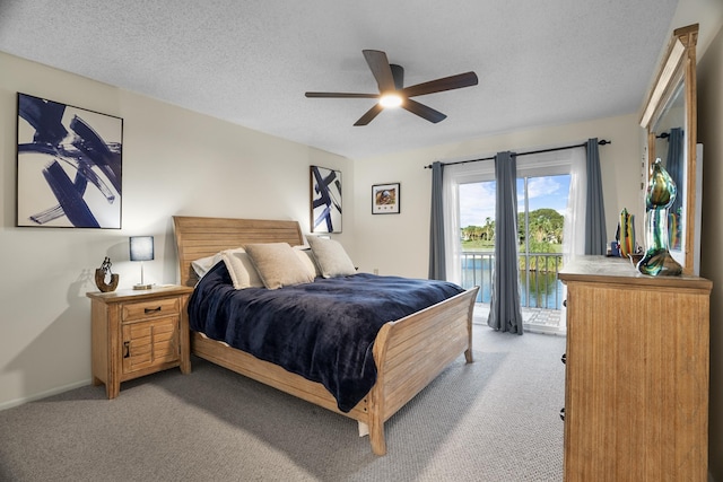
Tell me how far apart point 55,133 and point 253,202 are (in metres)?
1.92

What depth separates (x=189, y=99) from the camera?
130 inches

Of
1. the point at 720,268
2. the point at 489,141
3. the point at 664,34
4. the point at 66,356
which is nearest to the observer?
the point at 720,268

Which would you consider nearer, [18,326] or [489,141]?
[18,326]

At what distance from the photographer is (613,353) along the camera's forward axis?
122cm

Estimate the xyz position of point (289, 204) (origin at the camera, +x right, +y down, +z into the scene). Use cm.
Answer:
(-99, -50, 465)

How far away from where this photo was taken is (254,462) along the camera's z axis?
1834 mm

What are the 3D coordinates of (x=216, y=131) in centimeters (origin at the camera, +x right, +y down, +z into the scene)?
(-164, -124, 380)

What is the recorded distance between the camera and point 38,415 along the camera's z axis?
7.63ft

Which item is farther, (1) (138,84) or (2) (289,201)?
(2) (289,201)

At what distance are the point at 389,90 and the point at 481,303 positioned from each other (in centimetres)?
433

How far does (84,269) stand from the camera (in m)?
2.82

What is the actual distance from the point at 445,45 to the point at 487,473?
2.66 meters

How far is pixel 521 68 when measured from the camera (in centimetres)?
269

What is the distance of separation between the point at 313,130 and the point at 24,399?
3.64m

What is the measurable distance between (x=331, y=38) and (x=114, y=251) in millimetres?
2580

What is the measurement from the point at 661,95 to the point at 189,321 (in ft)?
12.4

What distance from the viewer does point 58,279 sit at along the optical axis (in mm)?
2691

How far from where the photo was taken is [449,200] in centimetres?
488

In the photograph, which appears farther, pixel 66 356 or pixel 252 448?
pixel 66 356

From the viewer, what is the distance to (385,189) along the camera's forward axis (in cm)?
547

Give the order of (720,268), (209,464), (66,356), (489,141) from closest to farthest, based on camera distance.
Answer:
(720,268), (209,464), (66,356), (489,141)

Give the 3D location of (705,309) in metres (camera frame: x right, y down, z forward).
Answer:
(1.14, 0.23, 1.11)
